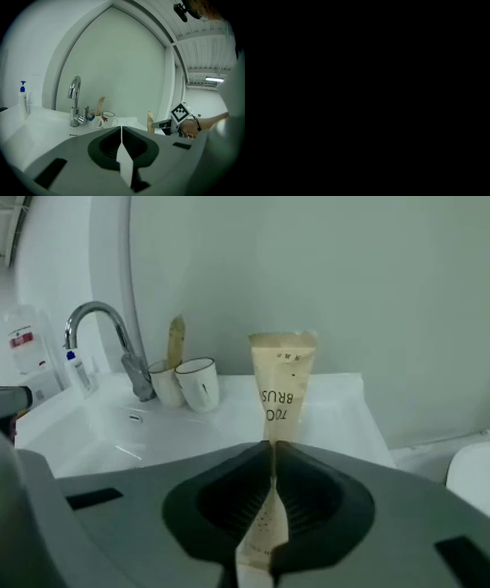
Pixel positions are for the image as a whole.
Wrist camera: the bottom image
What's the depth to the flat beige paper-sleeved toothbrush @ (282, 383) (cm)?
11.4
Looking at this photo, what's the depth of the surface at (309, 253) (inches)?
11.9
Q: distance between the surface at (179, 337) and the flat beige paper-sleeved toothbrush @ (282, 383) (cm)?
30.3
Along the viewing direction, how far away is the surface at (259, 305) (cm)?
41.3
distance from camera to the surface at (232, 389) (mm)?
380
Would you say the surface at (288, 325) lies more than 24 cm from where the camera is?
Yes
